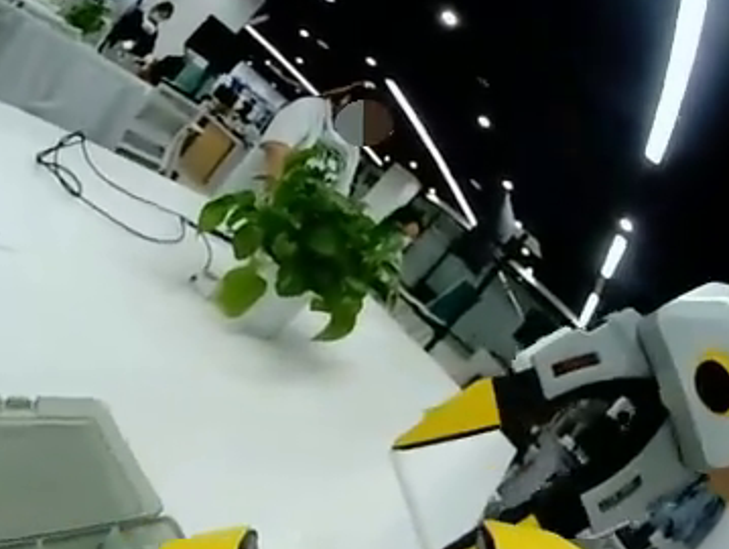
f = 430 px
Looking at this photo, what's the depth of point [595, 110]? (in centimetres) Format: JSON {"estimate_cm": 308.3}
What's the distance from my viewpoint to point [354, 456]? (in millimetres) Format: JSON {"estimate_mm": 606}
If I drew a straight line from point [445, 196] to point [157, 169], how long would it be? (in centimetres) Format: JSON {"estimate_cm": 420.6}
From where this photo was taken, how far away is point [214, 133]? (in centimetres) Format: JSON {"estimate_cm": 447.8}
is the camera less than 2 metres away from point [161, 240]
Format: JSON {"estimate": true}
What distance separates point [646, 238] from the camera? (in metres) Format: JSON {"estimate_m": 3.799}
